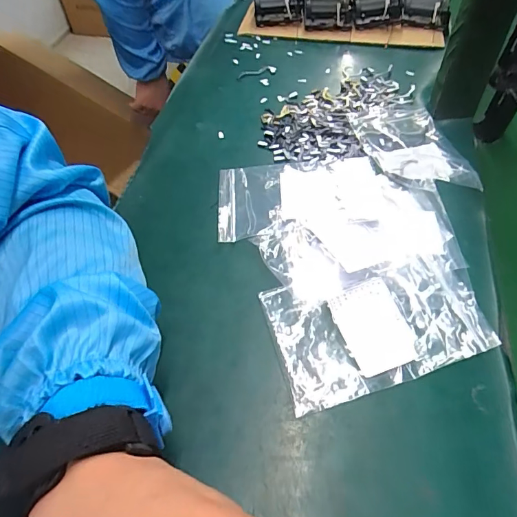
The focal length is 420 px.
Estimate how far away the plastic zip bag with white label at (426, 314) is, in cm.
31.9
